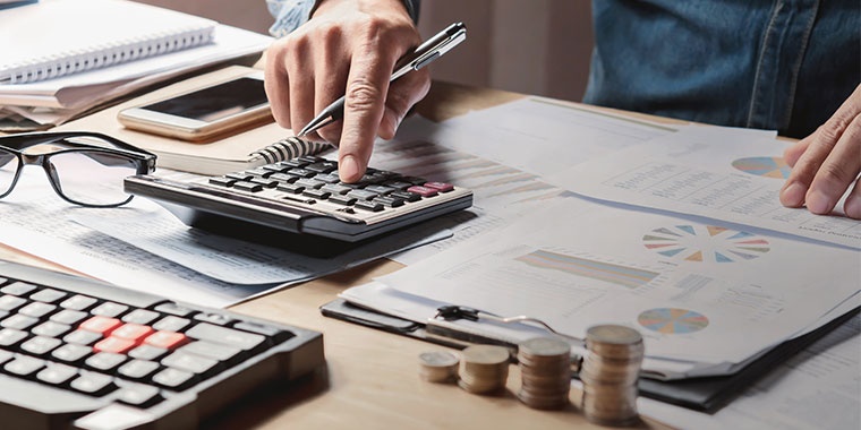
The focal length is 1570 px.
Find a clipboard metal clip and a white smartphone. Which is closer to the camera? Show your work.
Clipboard metal clip: pixel (492, 317), depth ≈ 82.7 cm
White smartphone: pixel (204, 111), depth ≈ 118.4 cm
Depths: 82.7 < 118.4
Closer to the camera: clipboard metal clip
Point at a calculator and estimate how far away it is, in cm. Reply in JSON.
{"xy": [301, 200], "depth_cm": 95.2}
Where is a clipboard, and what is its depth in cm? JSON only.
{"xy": [650, 389], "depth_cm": 77.1}
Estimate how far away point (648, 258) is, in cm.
90.5
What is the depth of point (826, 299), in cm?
85.2
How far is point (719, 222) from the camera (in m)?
0.969
